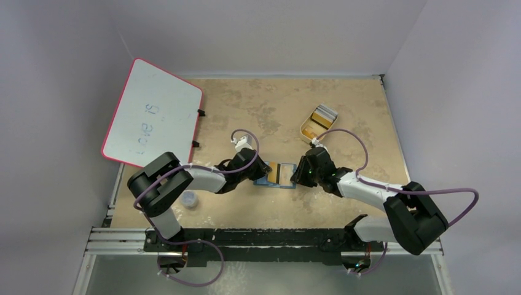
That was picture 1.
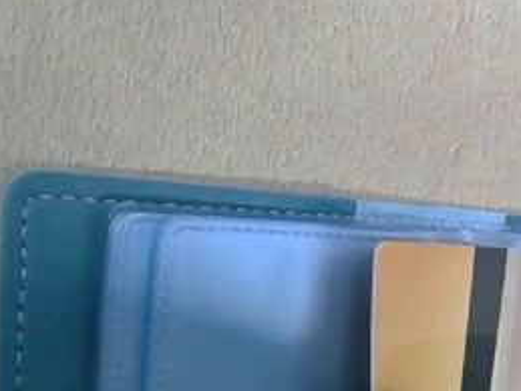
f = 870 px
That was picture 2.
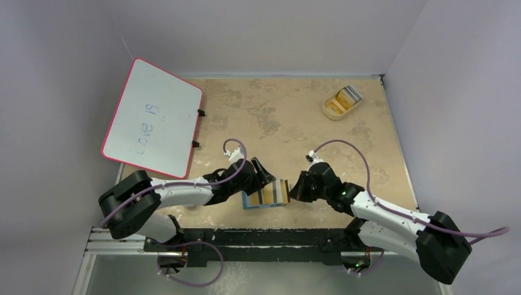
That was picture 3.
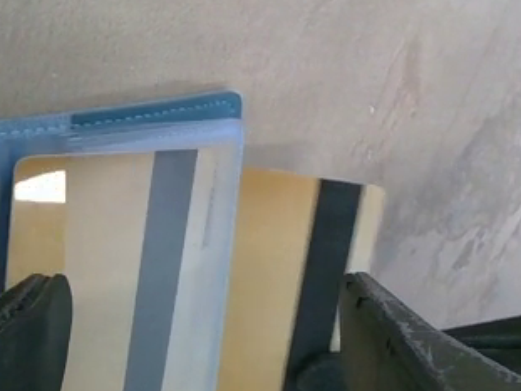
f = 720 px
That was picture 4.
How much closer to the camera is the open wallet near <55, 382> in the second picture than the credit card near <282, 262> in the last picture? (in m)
0.07
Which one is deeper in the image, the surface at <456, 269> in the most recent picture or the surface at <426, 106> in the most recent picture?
surface at <456, 269> in the most recent picture
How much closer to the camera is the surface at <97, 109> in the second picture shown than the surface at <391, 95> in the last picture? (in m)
0.15
